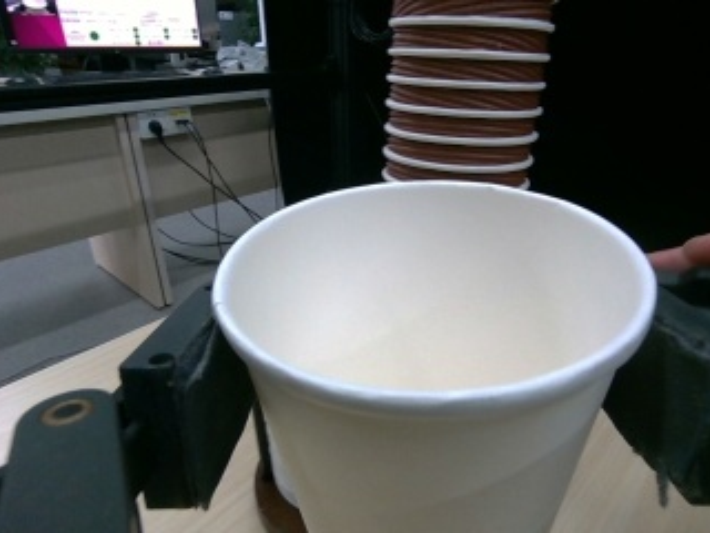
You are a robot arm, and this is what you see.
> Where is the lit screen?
On the desk in the background
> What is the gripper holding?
It is holding an empty white paper cup between its jaws.
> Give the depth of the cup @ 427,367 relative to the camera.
12.5 cm
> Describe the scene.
A white paper cup sits between two dark gripper jaws above a light wood surface, with a stack of brown ridged cups with white rims behind it. In the background there is a desk with a lit monitor, and black cables hang from a socket below the desktop. Part of a person's finger shows at the right edge.
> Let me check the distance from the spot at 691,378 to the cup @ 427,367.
6.7 cm
